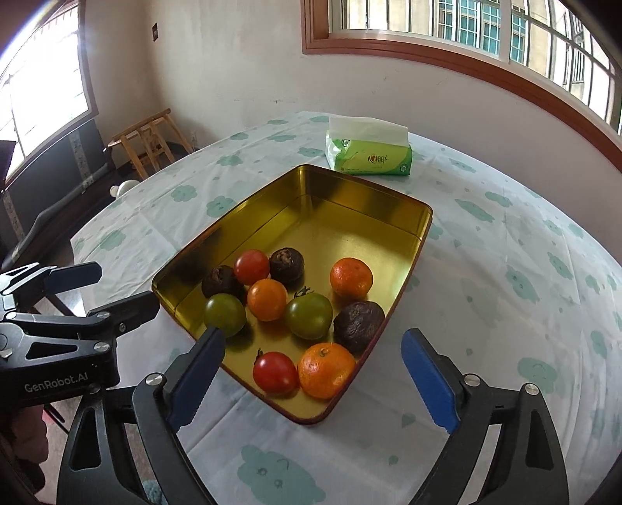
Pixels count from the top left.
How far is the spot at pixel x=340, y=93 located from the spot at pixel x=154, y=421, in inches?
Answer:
I'd say 40.8 inches.
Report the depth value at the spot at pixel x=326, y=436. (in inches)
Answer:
Roughly 5.3 inches from the viewpoint.
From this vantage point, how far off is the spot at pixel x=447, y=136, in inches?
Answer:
Close to 25.3 inches.
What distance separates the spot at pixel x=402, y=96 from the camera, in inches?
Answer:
It's 26.0 inches away.
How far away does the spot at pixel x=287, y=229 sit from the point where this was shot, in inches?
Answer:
Somewhere near 11.1 inches.
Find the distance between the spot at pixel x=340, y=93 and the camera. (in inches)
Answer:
I'd say 31.7 inches.
